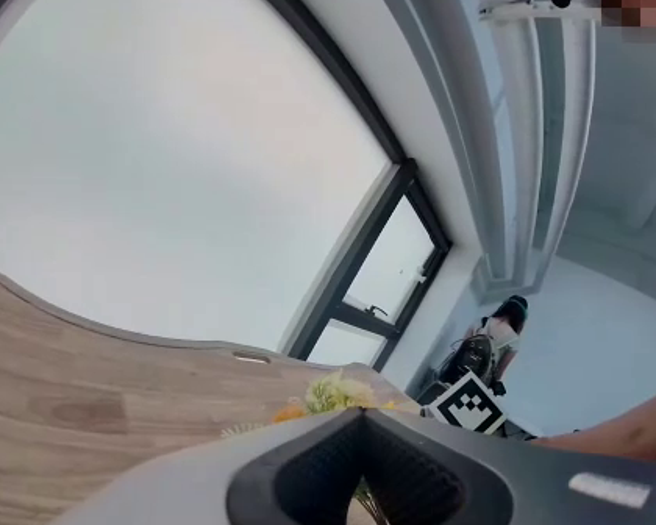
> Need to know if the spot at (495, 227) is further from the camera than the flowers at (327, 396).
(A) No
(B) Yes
(B) Yes
